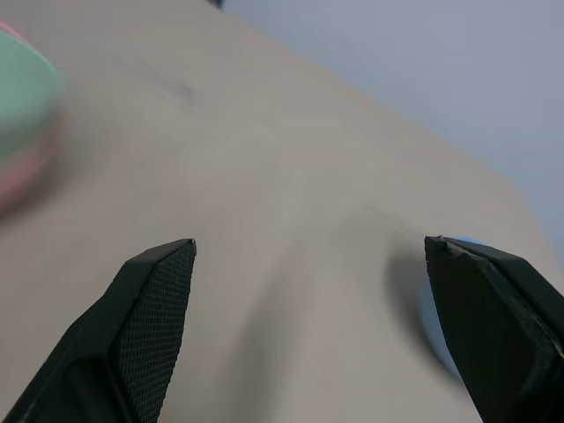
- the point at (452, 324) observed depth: 8 centimeters.
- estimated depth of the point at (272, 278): 25 centimeters.
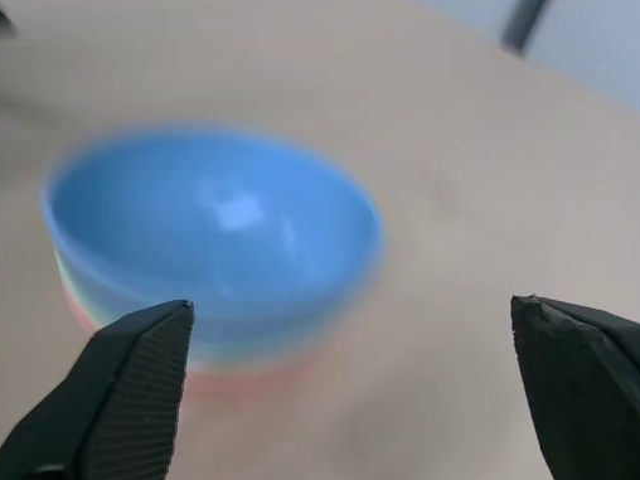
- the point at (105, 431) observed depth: 6 centimeters.
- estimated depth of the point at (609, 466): 7 centimeters.
